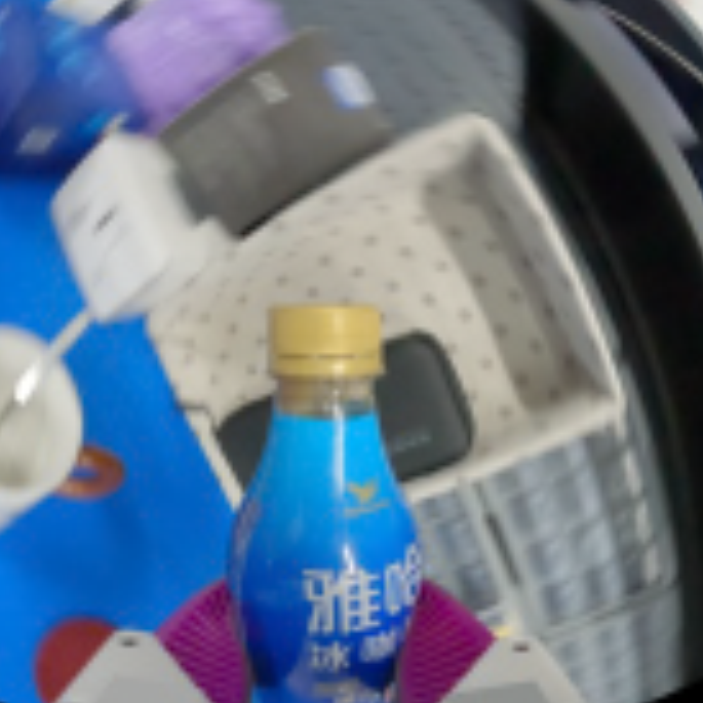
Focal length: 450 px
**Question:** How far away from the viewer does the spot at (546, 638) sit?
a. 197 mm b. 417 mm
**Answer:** b

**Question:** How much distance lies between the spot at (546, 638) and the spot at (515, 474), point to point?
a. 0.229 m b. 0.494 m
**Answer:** a

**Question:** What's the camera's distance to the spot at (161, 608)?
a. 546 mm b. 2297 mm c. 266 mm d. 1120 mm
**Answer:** c

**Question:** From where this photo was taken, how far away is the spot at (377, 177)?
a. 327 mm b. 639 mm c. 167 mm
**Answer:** a

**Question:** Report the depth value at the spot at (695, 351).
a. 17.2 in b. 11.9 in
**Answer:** b

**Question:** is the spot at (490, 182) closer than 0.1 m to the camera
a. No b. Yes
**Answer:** a

